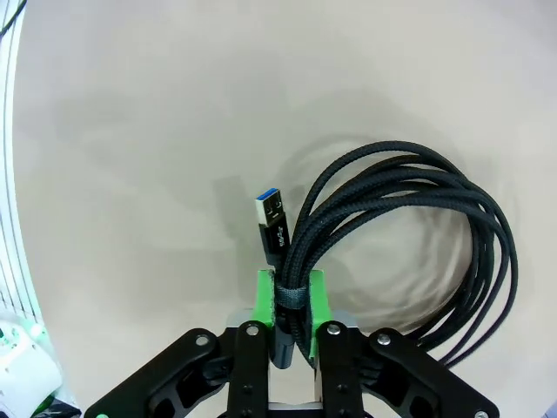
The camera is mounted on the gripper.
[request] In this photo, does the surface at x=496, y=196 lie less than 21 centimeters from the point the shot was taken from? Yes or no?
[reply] yes
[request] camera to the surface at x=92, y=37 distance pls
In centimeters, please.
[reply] ~13.1 centimeters
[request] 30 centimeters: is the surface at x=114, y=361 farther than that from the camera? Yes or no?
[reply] no
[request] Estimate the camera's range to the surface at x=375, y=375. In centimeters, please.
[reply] ~9.5 centimeters
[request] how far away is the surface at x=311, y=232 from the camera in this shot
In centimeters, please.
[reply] ~12.2 centimeters
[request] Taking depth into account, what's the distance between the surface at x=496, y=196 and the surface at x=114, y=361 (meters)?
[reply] ~0.298 meters
